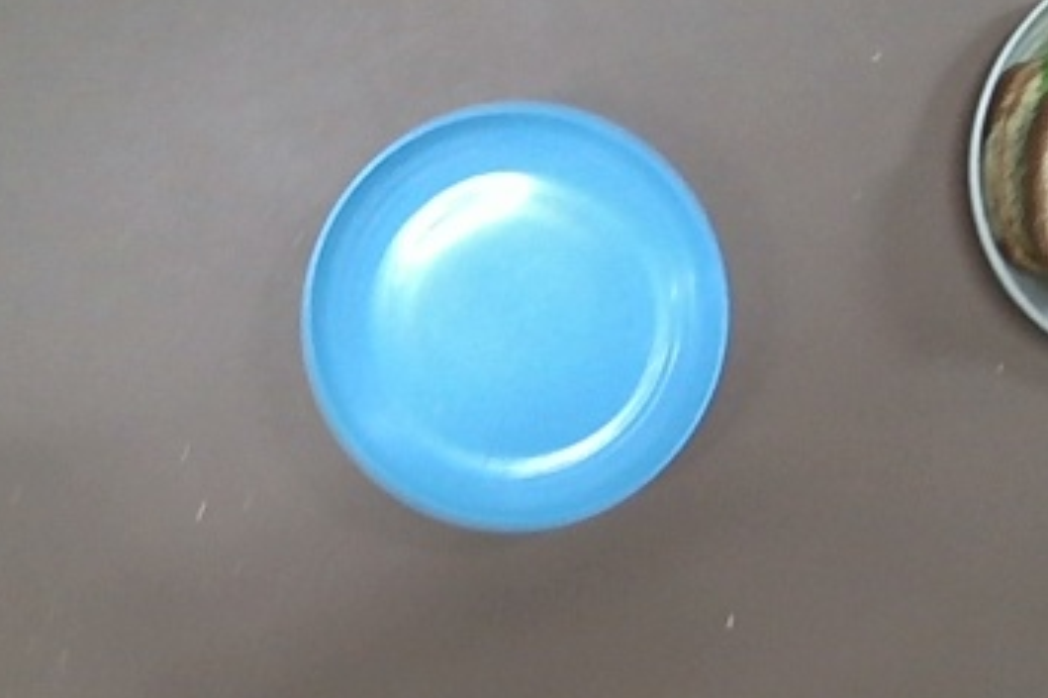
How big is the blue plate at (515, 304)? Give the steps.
Real size ≈ 20.0 cm
Opposite edges: (365, 469), (667, 166)
Size in the image = √((667 - 365)² + (469 - 166)²) = 428 px
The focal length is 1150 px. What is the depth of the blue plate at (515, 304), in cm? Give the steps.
Distance = focal length × real size / size in the image = 1150 × 20.0 / 428 = 53.7 cm
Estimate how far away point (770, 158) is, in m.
0.56
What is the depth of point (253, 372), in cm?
56.2
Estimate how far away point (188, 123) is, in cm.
55.0
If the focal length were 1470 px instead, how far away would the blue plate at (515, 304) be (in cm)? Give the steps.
Distance = focal length × real size / size in the image = 1470 × 20.0 / 428 = 68.7 cm
